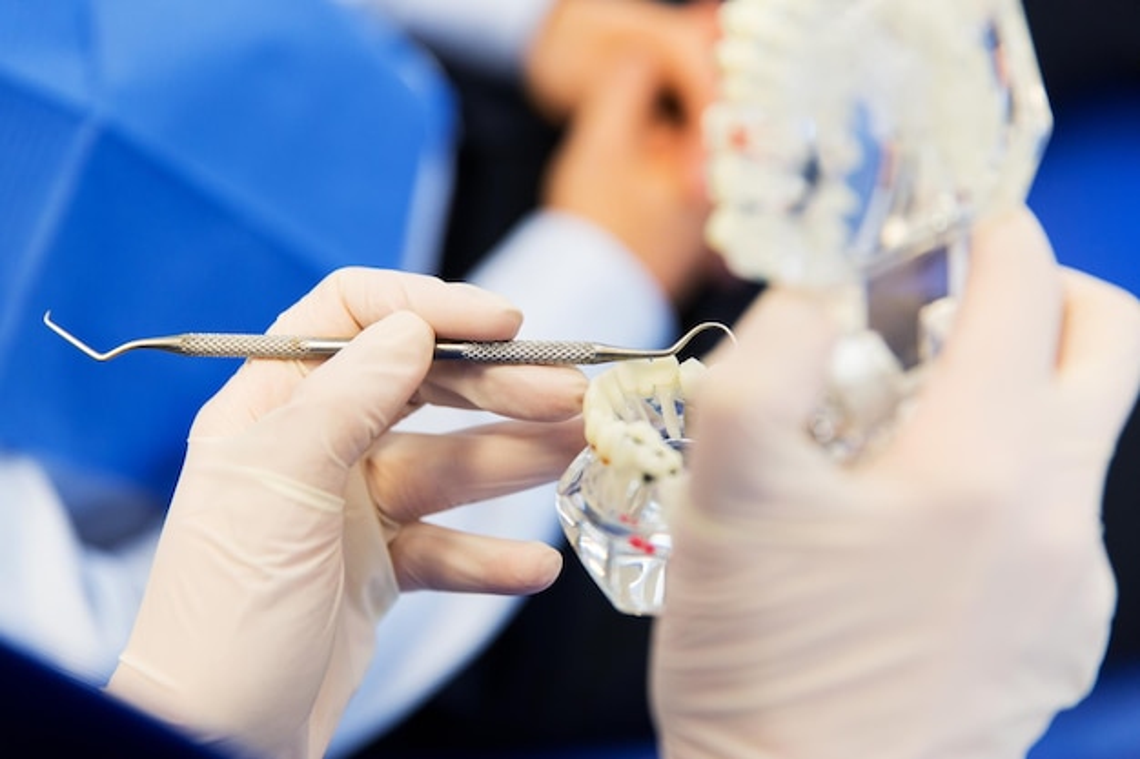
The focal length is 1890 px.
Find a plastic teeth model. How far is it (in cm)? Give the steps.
Location: (629, 477)
Edge pixels: (612, 603), (645, 361)
Apparent size = sqrt((645 - 612)**2 + (603 - 361)**2) = 244 px
Real size ~ 5.8 cm
Depth = focal length * real size / apparent size = 1890 * 5.8 / 244 = 44.9 cm
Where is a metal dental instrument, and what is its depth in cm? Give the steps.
Location: (334, 344)
Edge pixels: (44, 323), (732, 339)
Apparent size = sqrt((732 - 44)**2 + (339 - 323)**2) = 688 px
Real size ~ 16.6 cm
Depth = focal length * real size / apparent size = 1890 * 16.6 / 688 = 45.6 cm
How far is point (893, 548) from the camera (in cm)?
39.1
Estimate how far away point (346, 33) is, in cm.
64.3
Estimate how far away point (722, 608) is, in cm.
40.5
